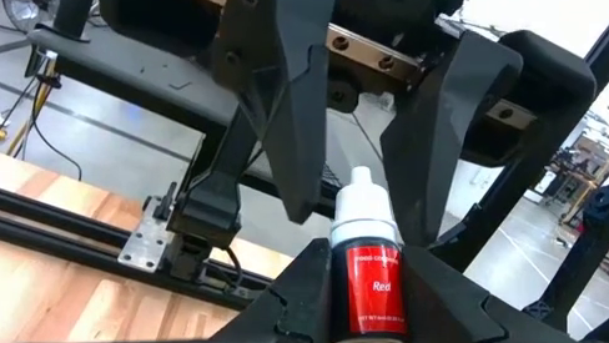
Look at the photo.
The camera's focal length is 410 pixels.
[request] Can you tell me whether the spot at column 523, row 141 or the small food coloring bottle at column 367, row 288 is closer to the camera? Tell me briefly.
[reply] Closer: the small food coloring bottle at column 367, row 288
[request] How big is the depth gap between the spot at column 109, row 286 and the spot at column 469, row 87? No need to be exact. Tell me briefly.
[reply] by 0.40 m
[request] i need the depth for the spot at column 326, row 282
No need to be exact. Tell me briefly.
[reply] Its depth is about 0.08 m.
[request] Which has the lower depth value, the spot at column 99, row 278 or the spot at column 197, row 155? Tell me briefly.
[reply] The spot at column 99, row 278 is the nearer one.
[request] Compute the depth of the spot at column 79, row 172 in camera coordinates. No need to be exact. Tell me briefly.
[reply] It's 2.10 m away.
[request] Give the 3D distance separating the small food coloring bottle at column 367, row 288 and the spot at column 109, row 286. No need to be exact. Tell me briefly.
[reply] About 0.53 m, straight-line.
